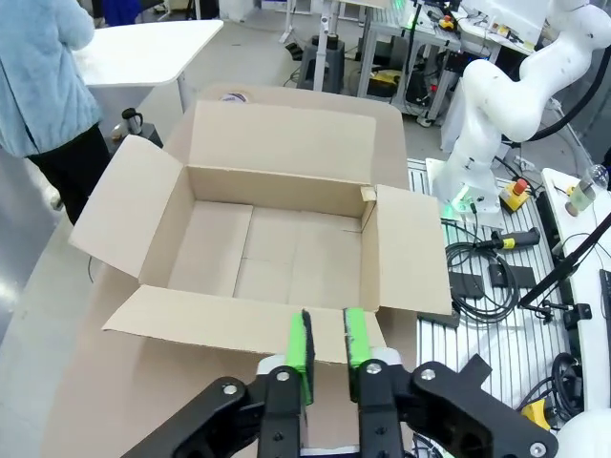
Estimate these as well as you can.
Prompt: Check if the spot at pixel column 371, row 19 is closer to camera than the spot at pixel column 546, row 165. Yes or no?
Response: Yes.

Prompt: Check if the spot at pixel column 335, row 386 is closer to camera than the spot at pixel column 200, row 74. Yes or no?
Response: Yes.

Prompt: Check if the spot at pixel column 393, row 385 is closer to camera than the spot at pixel column 221, row 169. Yes or no?
Response: Yes.

Prompt: I'm wondering how far the spot at pixel column 130, row 64 is from the spot at pixel column 200, row 74. Use cm.
Response: My estimate is 181.0 cm.

Prompt: Distance of the spot at pixel column 393, row 385 relative to the spot at pixel column 371, row 19 in cm?
Response: Roughly 227.2 cm in a straight line.

Prompt: Say the depth of the spot at pixel column 130, row 64. Use cm.
Response: Roughly 107.1 cm from the viewpoint.

Prompt: Find the distance between the spot at pixel column 546, row 165 and the spot at pixel column 221, row 169. Use cm.
Response: 279.7 cm

